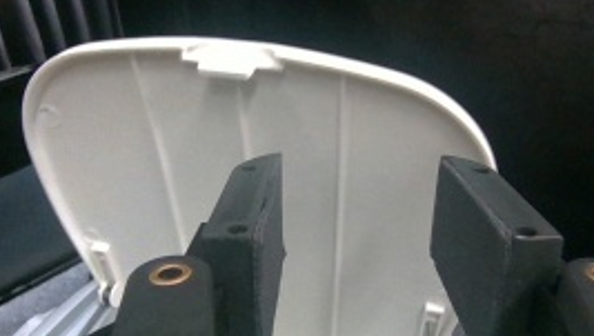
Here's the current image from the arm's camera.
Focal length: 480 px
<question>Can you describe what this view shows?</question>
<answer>Two black gripper fingers reach in from the bottom of the view, held apart. Behind them stands a large off-white plastic panel with rounded corners, faint ridges and a small tab on its top edge, which looks like a raised lid. The surroundings are mostly dark, with a bit of grey at the lower left.</answer>
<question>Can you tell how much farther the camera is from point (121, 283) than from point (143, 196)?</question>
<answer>3.6 centimetres</answer>
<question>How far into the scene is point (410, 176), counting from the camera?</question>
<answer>15.2 centimetres</answer>
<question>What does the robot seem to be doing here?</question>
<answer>It seems to be working with a lidded container, perhaps opening or closing its pale plastic lid.</answer>
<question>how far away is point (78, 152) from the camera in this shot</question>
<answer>18.2 centimetres</answer>
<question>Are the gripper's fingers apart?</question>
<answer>Yes, they're open.</answer>
